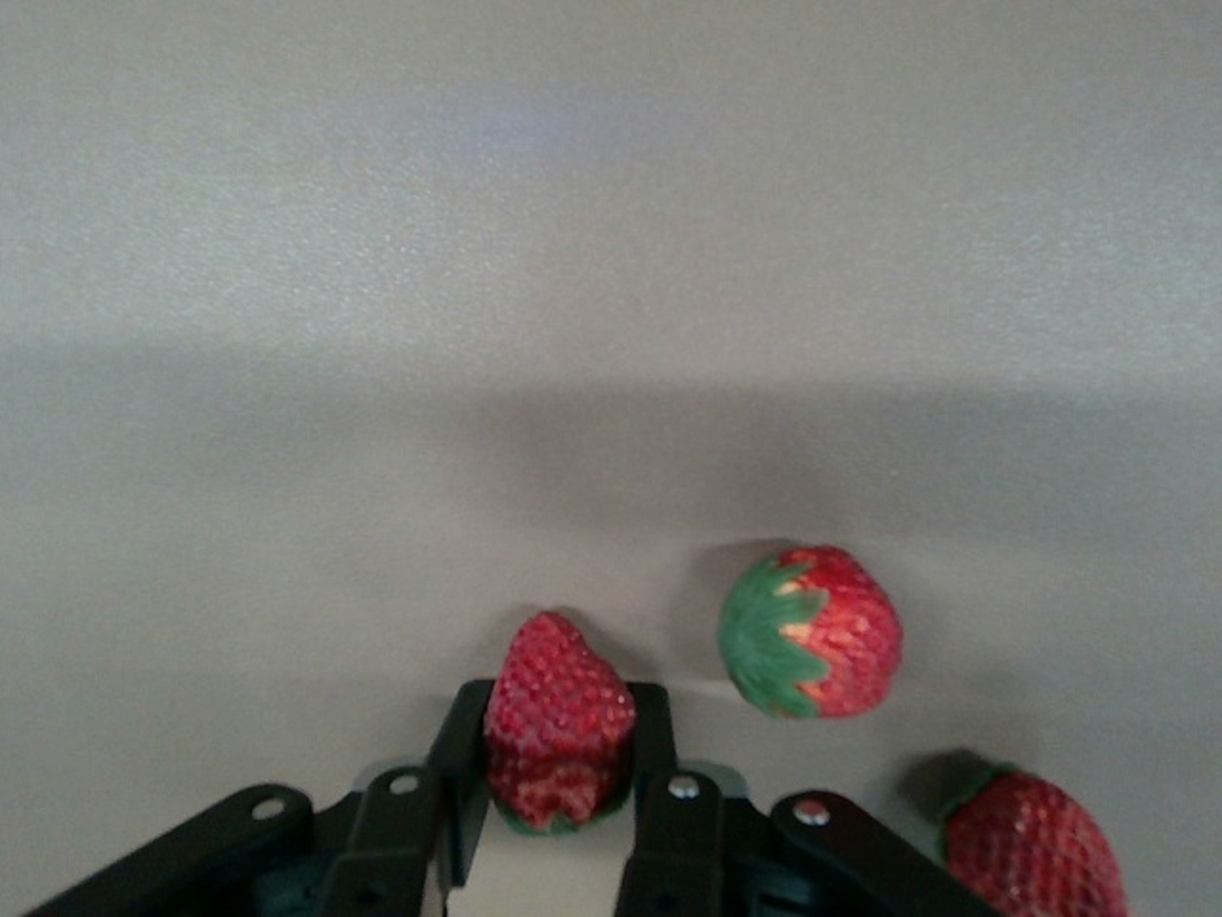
I'm curious how wide the red strawberry at (562,711) is. Give it in centimeters. Just the number.
Answer:
2.7
Looking at this photo, what's the depth of the red strawberry at (562,711) in centimeters? Just the number.
Answer:
13.3
